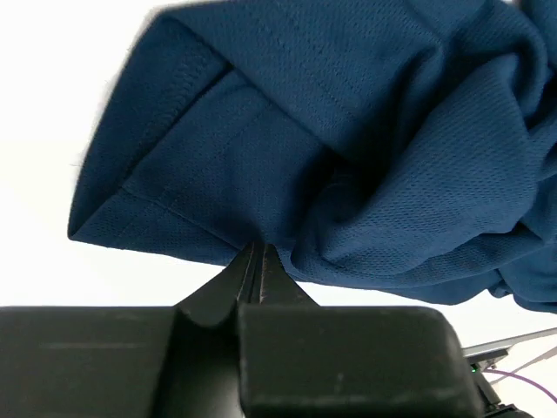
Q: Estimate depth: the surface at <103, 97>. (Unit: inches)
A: 4
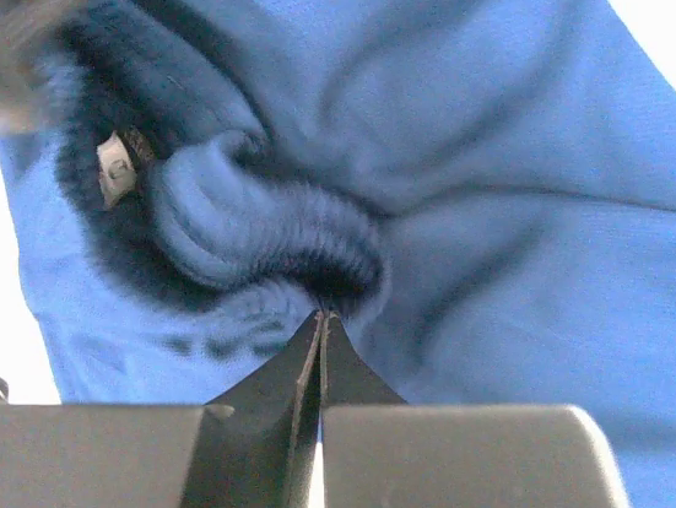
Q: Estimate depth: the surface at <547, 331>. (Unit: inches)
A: 8
